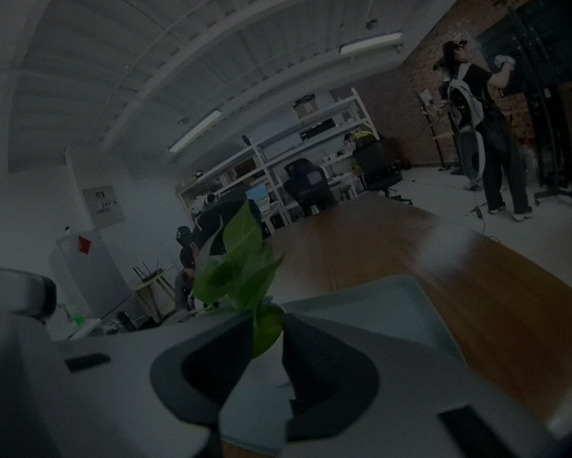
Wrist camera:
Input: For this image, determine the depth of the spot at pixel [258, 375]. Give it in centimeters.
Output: About 19 cm.
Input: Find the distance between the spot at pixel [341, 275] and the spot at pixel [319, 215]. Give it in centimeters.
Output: About 54 cm.
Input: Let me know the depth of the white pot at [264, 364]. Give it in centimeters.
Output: About 20 cm.
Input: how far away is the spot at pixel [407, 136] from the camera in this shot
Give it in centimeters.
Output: About 360 cm.
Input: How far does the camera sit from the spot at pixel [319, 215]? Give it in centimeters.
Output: About 85 cm.
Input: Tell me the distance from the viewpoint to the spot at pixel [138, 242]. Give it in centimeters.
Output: About 186 cm.
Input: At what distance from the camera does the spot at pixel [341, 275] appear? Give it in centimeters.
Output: About 35 cm.
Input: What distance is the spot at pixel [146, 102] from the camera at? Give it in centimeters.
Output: About 130 cm.
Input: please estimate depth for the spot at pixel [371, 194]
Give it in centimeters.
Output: About 79 cm.
